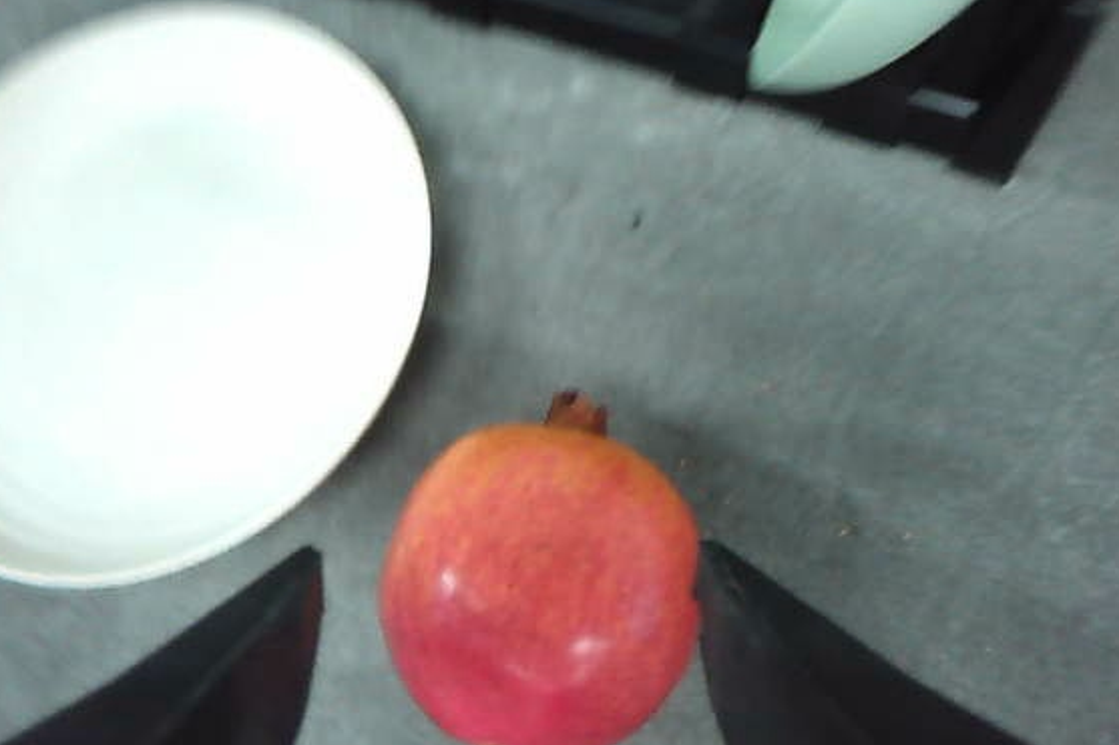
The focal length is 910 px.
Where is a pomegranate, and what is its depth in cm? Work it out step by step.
Location: (539, 609)
Opposite edges: (420, 703), (661, 476)
Size in pixels = √((661 - 420)² + (703 - 476)²) = 331 px
Physical size ≈ 7.4 cm
Depth = focal length × physical size / size in pixels = 910 × 7.4 / 331 = 20.3 cm
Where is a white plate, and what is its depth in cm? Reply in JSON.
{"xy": [141, 288], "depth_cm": 31.7}
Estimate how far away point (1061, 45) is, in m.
0.214
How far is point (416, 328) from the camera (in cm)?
29.5
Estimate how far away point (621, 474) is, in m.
0.205
